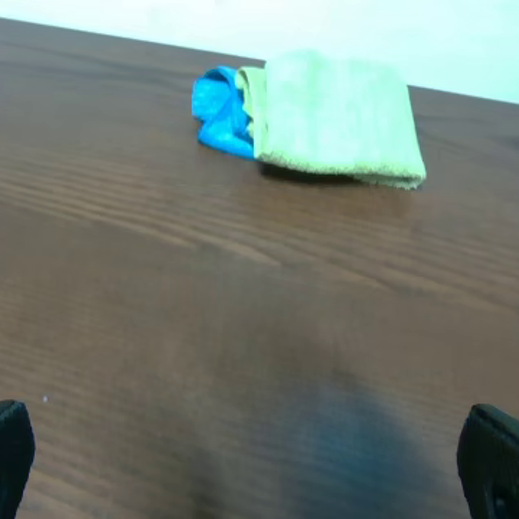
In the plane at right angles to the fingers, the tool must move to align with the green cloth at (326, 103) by 6.9 cm right and 1.9 cm up.
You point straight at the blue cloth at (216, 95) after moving 2.3 cm left and 1.9 cm up.
